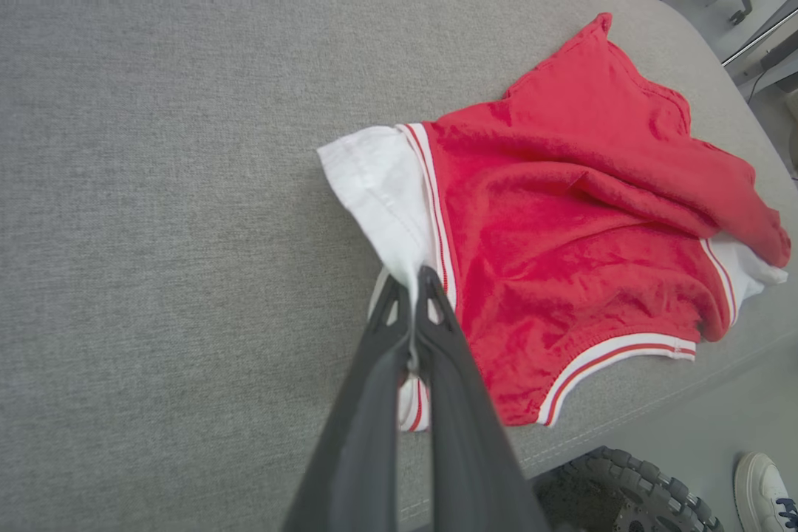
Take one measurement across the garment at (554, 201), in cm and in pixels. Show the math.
Physical size ≈ 19.4 cm
Opposite edges: (504, 95), (628, 356)
Size in the image = √((628 − 504)² + (356 − 95)²) = 289 px
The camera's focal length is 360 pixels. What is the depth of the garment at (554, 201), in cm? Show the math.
Depth = focal length × physical size / size in the image = 360 × 19.4 / 289 = 24.2 cm
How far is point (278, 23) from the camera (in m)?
0.215
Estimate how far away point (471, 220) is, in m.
0.200
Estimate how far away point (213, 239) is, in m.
0.167
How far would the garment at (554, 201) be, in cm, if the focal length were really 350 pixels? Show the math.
Depth = focal length × physical size / size in the image = 350 × 19.4 / 289 = 23.5 cm
